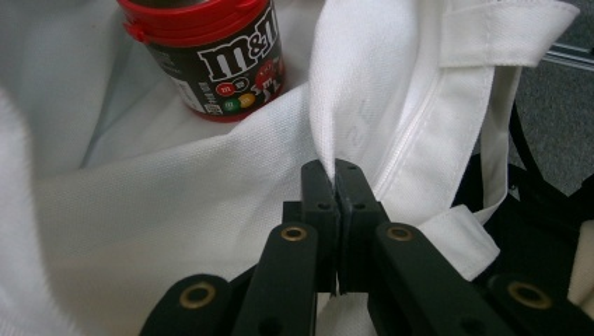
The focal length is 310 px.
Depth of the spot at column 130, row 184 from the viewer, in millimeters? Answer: 103 mm
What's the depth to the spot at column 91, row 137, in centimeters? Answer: 16.8 cm
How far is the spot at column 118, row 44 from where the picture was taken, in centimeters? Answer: 16.9 cm
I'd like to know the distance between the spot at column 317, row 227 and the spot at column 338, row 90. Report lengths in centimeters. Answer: 4.6 cm
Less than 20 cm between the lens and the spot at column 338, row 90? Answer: yes
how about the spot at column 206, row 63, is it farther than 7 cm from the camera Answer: yes
